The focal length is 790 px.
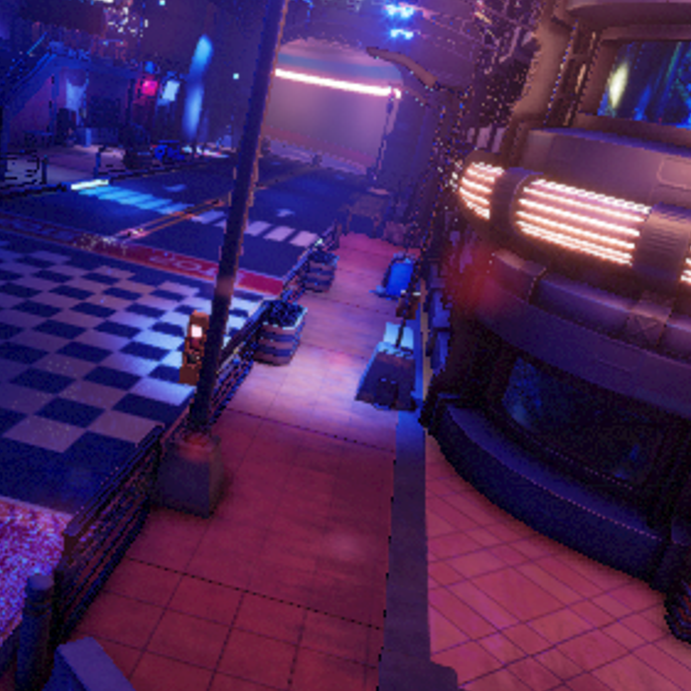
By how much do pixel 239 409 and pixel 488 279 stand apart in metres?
4.66

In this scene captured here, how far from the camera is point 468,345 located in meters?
14.2

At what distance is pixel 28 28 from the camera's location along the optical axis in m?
50.3

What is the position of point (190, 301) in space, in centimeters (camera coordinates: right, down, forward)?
(-402, -107, 1992)

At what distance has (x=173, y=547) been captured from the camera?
348 inches

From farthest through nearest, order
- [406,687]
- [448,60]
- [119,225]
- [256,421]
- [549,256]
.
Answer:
[448,60] > [119,225] > [256,421] > [549,256] > [406,687]

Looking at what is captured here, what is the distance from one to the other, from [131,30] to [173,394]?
202 ft

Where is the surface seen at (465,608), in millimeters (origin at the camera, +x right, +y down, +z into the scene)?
(1378, 3106, 9167)

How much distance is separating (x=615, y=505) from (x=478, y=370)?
3.74 meters

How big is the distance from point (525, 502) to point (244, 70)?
65.8m

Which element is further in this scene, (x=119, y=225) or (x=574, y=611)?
(x=119, y=225)

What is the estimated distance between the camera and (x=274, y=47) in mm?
8507

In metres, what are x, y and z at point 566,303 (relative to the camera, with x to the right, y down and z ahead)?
(3.10, -0.55, 11.62)

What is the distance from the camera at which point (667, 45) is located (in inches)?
437

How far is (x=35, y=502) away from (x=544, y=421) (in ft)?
24.8

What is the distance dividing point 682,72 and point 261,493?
25.6 ft

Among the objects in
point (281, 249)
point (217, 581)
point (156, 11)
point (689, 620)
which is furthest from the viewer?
point (156, 11)

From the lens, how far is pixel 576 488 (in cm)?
1156

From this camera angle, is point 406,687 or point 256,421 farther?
point 256,421

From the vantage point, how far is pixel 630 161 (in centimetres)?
1060

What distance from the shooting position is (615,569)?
11056mm

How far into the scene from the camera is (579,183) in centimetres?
1123
